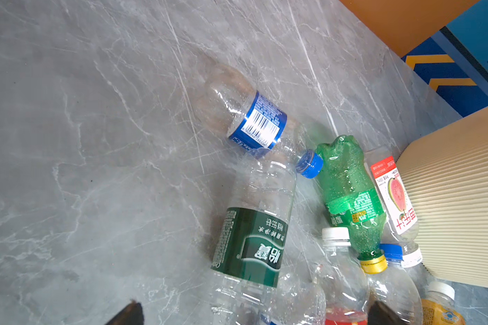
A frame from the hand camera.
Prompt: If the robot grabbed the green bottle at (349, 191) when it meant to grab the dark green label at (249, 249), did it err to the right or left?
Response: right

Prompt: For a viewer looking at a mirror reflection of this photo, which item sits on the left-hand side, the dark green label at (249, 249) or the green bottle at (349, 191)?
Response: the green bottle

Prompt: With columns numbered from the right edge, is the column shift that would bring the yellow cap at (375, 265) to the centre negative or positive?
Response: positive

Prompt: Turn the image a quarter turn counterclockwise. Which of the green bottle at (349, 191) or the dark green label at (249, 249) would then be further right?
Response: the dark green label

